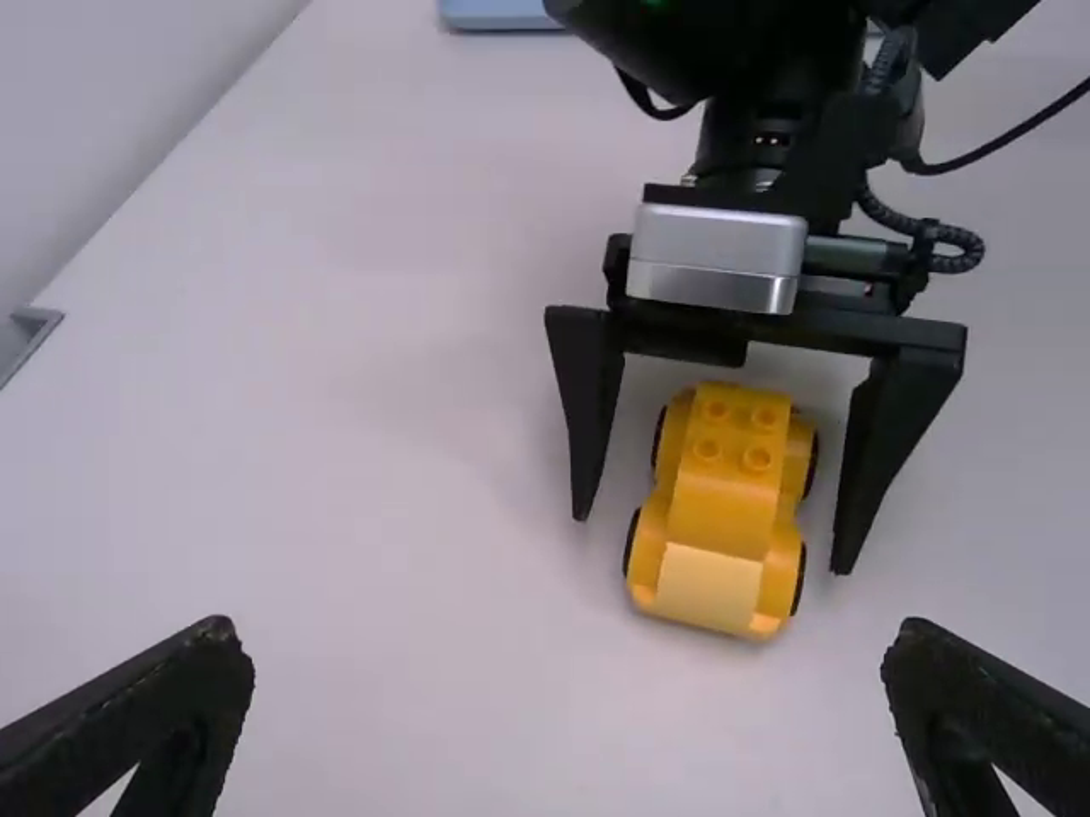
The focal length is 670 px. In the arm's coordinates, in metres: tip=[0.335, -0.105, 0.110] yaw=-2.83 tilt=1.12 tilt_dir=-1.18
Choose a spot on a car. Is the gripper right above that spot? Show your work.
Car: pixel (726, 509)
Where the gripper would land: (642, 801)
Gap right in the picture ≈ 0.037 m
Gap up in the picture ≈ 0.074 m
Picture right, in the arm's axes = (cos(yaw), sin(yaw)) = (cos(-2.83), sin(-2.83)) = (-0.952, -0.307)
Picture up, in the arm's axes = (-sin(yaw), cos(yaw)) = (0.307, -0.952)
Move = gap right × picture right + gap up × picture up = 0.037 × (-0.952, -0.307) + 0.074 × (0.307, -0.952) = (-0.013, -0.082) m
Goal = tip + move = (0.335, -0.105) + (-0.013, -0.082) = (0.322, -0.187) m
Distance to move = √((-0.013)² + (-0.082)²) = 0.083 m
Lined up (within 0.02 m)? 0.083 ≥ 0.02, so no
